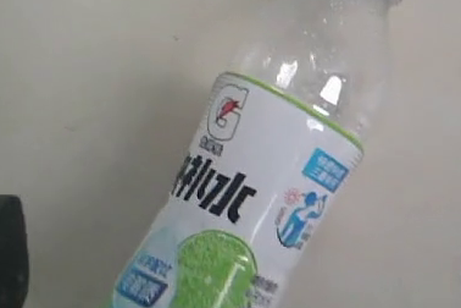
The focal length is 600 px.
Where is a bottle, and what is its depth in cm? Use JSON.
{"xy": [276, 146], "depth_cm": 22.9}
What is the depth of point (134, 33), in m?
0.346
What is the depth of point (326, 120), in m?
0.234
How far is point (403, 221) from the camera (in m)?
0.269
